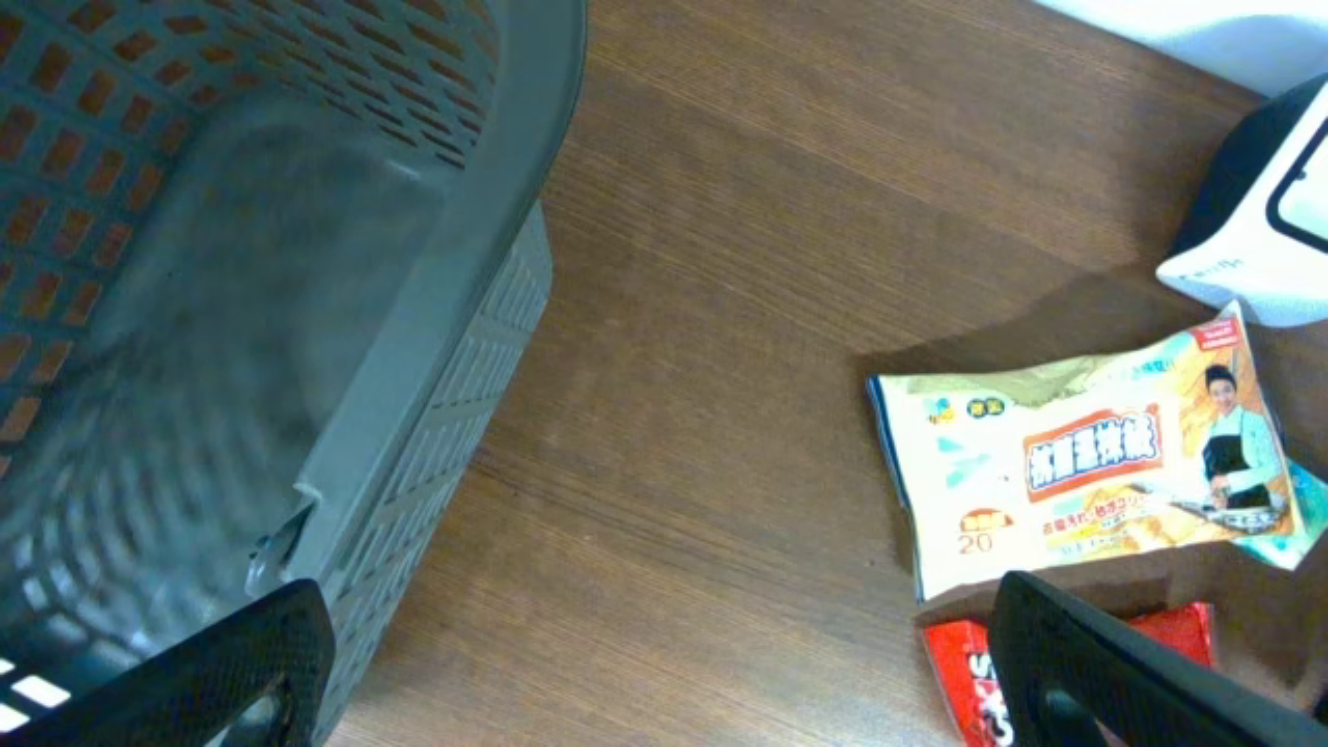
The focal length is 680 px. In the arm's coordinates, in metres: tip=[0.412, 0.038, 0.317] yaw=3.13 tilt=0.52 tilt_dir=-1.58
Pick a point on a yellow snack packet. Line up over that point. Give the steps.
Yellow snack packet: pixel (1094, 457)
Spot straight below the gripper: (662, 462)
Offset right in the picture: about 0.249 m
Offset up in the picture: about 0.008 m
Picture right, in the arm's axes = (cos(yaw), sin(yaw)) = (cos(3.13), sin(3.13)) = (-1.000, 0.012)
Picture up, in the arm's axes = (-sin(yaw), cos(yaw)) = (-0.012, -1.000)
Move = offset right * picture right + offset up * picture up = 0.249 * (-1.000, 0.012) + 0.008 * (-0.012, -1.000) = (-0.249, -0.005) m
Target = tip + move = (0.412, 0.038) + (-0.249, -0.005) = (0.163, 0.033) m
Distance to move = sqrt((-0.249)^2 + (-0.005)^2) = 0.249 m
Lined up before moving (within 0.02 m)? 0.249 >= 0.02, so no
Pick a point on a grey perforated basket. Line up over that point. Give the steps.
Grey perforated basket: pixel (279, 154)
Spot straight below the gripper: (662, 462)
Offset right in the picture: about -0.234 m
Offset up in the picture: about 0.183 m
Picture right, in the arm's axes = (cos(yaw), sin(yaw)) = (cos(3.13), sin(3.13)) = (-1.000, 0.012)
Picture up, in the arm's axes = (-sin(yaw), cos(yaw)) = (-0.012, -1.000)
Move = offset right * picture right + offset up * picture up = -0.234 * (-1.000, 0.012) + 0.183 * (-0.012, -1.000) = (0.232, -0.186) m
Target = tip + move = (0.412, 0.038) + (0.232, -0.186) = (0.644, -0.148) m
Distance to move = sqrt(0.232^2 + (-0.186)^2) = 0.297 m
Lined up before moving (within 0.02 m)? 0.297 >= 0.02, so no
